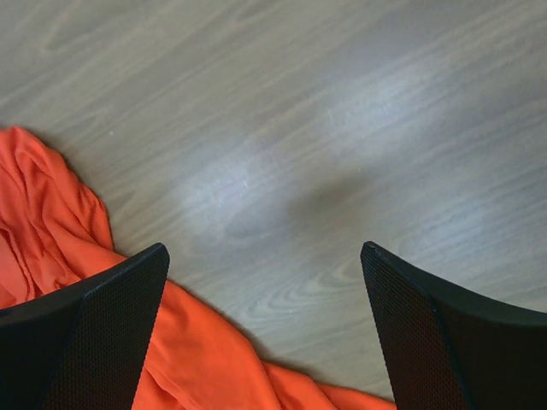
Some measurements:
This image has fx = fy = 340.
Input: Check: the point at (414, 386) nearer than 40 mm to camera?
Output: No.
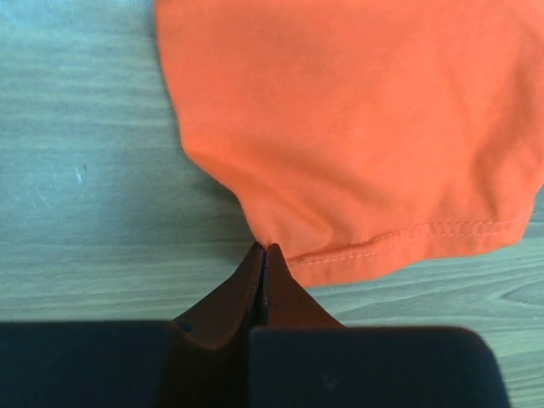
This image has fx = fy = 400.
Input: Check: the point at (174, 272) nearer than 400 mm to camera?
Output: Yes.
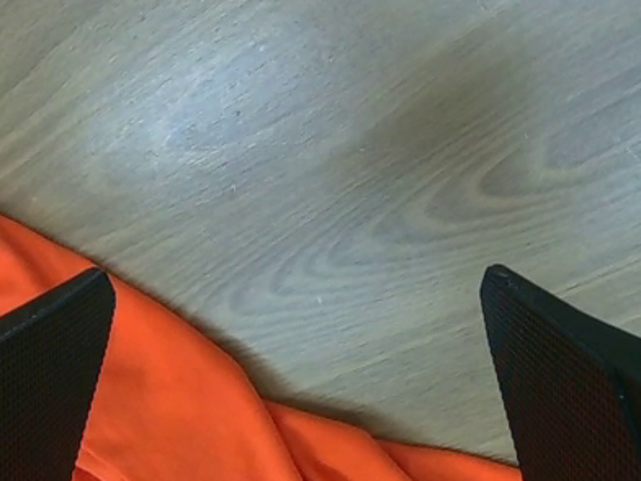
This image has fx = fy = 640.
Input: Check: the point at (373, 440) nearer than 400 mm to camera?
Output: Yes.
